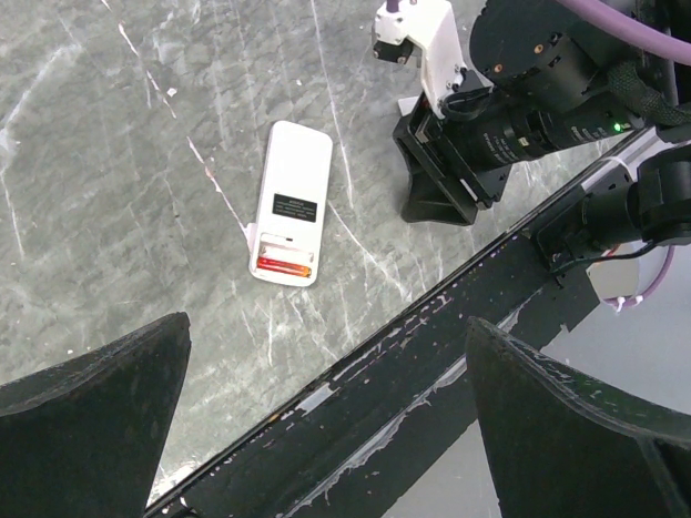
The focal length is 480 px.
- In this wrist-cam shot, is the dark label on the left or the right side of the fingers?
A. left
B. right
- A
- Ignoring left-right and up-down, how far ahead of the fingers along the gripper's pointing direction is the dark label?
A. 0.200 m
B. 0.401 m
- A
